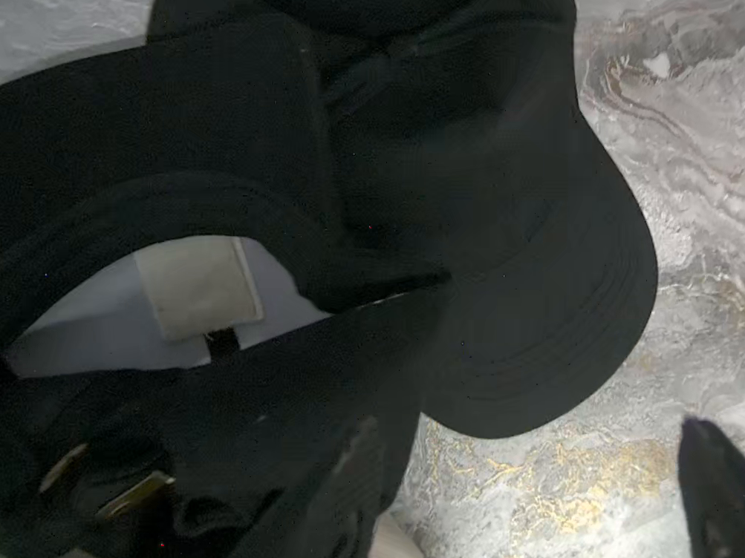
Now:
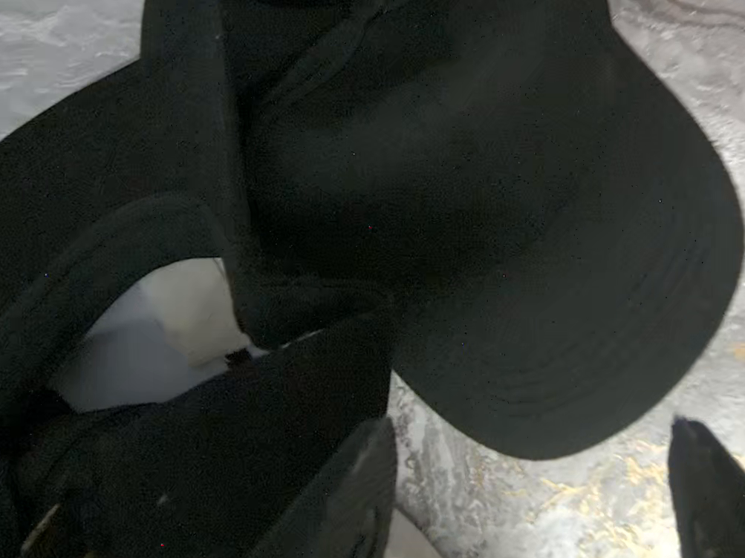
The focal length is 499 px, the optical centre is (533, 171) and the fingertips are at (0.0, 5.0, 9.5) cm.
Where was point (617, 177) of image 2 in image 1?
[573, 218]
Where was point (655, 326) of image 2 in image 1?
[591, 336]
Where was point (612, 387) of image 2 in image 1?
[556, 383]
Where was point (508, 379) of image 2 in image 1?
[477, 369]
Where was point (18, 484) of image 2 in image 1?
[21, 430]
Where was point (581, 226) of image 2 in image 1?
[545, 252]
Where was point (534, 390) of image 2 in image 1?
[497, 380]
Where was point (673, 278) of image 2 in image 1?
[607, 301]
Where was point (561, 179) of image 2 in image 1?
[536, 213]
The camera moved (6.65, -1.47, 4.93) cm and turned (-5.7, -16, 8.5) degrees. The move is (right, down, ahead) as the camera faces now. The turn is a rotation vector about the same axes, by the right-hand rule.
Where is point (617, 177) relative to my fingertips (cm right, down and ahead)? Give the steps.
Same point in image 1: (573, 218)
Lens distortion: small
Without the rotation = (573, 218) rotated by (5.7, 16, -8.5) degrees = (723, 152)
Shift in x = 723 − 617 = 106 px
Pixels from centre = 723 − 533 = 190 px
Depth = (focal length × move right − pixels from centre × move ahead) ÷ shift = (499 × 6.65 − 190 × 4.93) ÷ 106 = (3318.35 − 936.7) ÷ 106 = 2381.65 ÷ 106 = 22.5 cm
Right of the camera = (x − centre x) × depth ÷ focal length = (617 − 533) × 22.5 ÷ 499 = 3.8 cm
Down from the camera = (y − centre y) × depth ÷ focal length = (177 − 171) × 22.5 ÷ 499 = 0.3 cm
Offset = (right, down, depth) − fingertips = (3.8, 0.3, 22.5) − (0.0, 5.0, 9.5) = (3.8, -4.7, 13.0) cm
Between the fingers? no
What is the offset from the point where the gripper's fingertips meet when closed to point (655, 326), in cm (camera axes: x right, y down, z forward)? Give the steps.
Same point in image 1: (591, 336)
Lens distortion: small
Without the rotation = (591, 336) rotated by (5.7, 16, -8.5) degrees = (759, 272)
Shift in x = 759 − 655 = 104 px
Pixels from centre = 759 − 533 = 226 px
Depth = (focal length × move right − pixels from centre × move ahead) ÷ shift = (499 × 6.65 − 226 × 4.93) ÷ 104 = (3318.35 − 1114.18) ÷ 104 = 2204.17 ÷ 104 = 21.2 cm
Right of the camera ≈ 5.2 cm
Down from the camera ≈ 6.2 cm
Offset = (right, down, depth) − fingertips = (5.2, 6.2, 21.2) − (0.0, 5.0, 9.5) = (5.2, 1.2, 11.7) cm
Between the fingers? no
